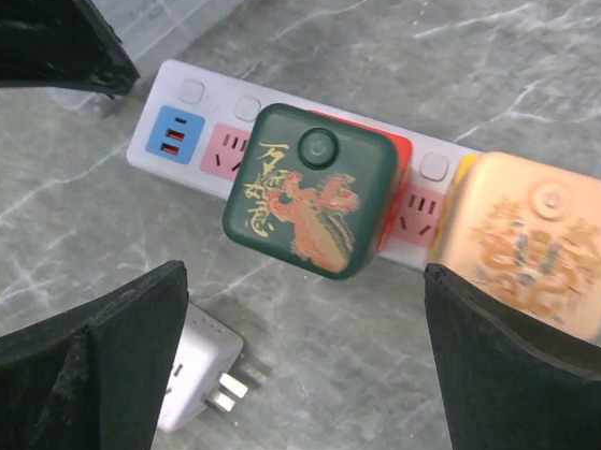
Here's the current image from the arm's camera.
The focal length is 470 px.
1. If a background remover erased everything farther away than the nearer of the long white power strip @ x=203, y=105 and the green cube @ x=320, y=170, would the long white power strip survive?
No
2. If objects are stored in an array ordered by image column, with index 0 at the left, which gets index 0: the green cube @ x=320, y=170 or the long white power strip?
The long white power strip
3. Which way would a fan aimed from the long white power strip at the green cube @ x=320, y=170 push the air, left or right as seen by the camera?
Right
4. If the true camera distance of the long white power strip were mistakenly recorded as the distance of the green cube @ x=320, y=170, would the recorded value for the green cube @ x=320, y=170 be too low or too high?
Too high
